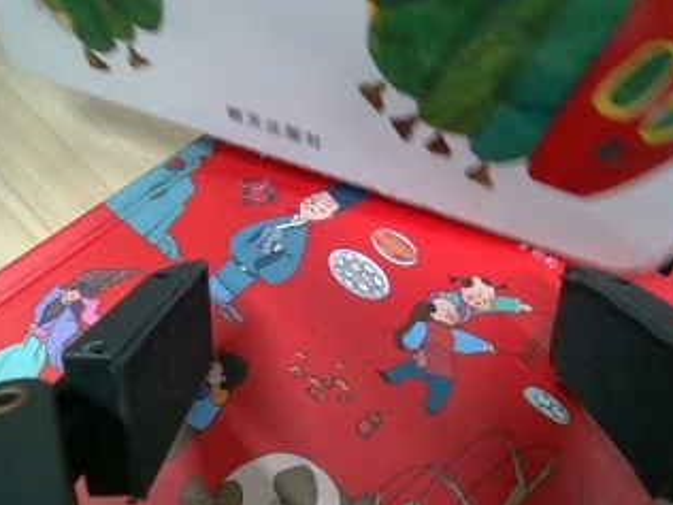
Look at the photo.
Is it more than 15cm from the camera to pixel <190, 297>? No.
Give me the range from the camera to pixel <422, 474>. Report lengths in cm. Approximately 9.0cm.
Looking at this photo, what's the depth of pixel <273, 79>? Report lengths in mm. Roughly 105mm from the viewpoint.
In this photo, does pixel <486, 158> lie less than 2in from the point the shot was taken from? No.
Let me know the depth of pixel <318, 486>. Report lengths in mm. About 89mm.
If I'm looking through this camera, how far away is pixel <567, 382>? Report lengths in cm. I'd estimate 9.4cm.
